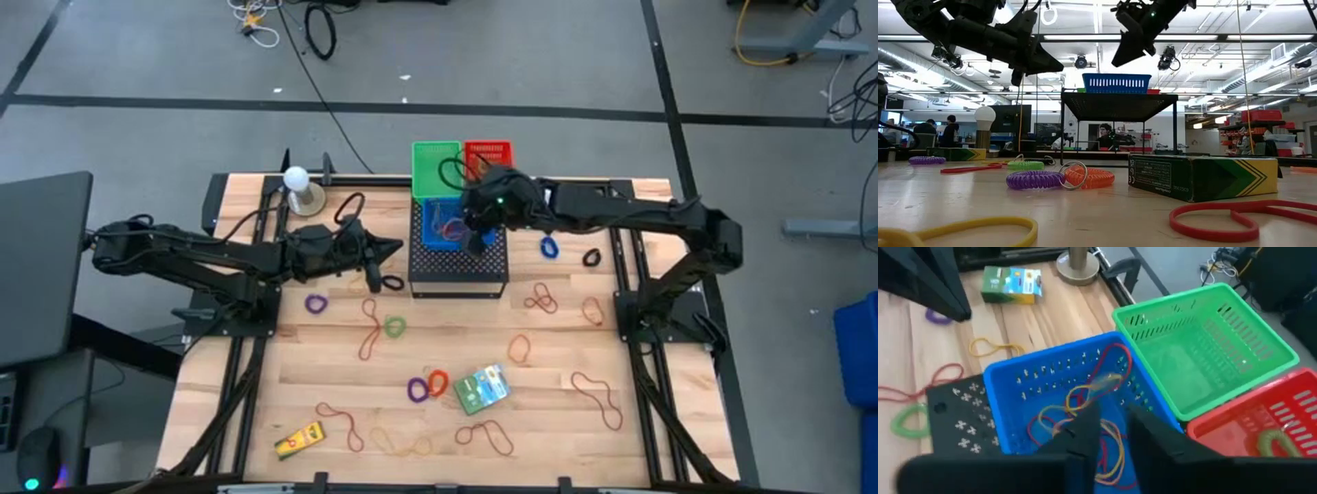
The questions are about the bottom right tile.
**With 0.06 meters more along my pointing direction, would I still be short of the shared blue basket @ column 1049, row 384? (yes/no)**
yes

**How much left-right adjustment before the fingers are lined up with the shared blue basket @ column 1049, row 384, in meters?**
left 0.051

